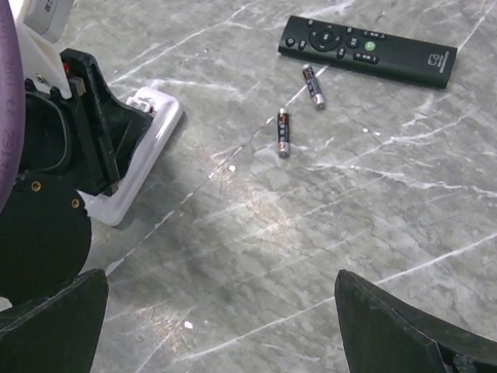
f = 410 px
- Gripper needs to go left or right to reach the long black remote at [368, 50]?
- Right
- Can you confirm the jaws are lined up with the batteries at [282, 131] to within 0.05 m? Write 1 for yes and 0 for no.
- 0
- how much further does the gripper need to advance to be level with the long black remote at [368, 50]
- 26.8 cm
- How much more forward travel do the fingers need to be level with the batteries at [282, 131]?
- 21.5 cm
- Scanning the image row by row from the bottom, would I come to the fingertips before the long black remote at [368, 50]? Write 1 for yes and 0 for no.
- 1
